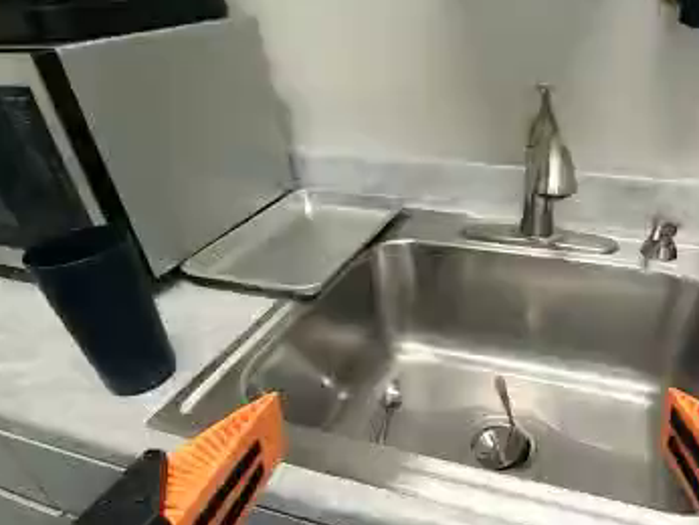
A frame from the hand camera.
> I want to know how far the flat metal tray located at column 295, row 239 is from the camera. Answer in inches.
Depth: 34.3 inches.
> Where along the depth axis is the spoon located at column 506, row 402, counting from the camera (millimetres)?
I'd estimate 731 millimetres.
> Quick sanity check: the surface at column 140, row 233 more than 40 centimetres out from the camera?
Yep.
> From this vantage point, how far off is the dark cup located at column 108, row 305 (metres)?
The depth is 0.530 metres.
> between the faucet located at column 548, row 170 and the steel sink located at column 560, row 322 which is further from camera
The steel sink sits farther back.
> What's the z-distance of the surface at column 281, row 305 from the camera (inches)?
27.6 inches, roughly.
